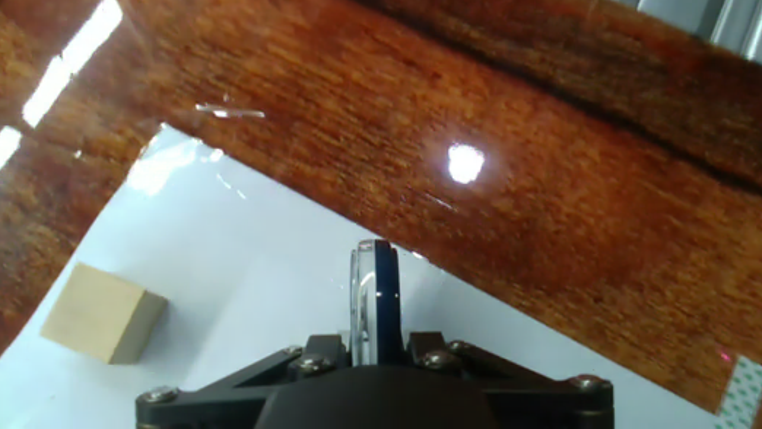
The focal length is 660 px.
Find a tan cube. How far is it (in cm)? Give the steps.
Location: (105, 314)
Opposite edges: (58, 296), (147, 336)
Size in the image = sqrt((147 - 58)^2 + (336 - 296)^2) = 98 px
Real size ≈ 3.8 cm
Distance = focal length * real size / size in the image = 660 * 3.8 / 98 = 25.6 cm
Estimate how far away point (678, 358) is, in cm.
27.5
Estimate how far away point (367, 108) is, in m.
0.31
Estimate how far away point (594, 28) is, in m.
0.33
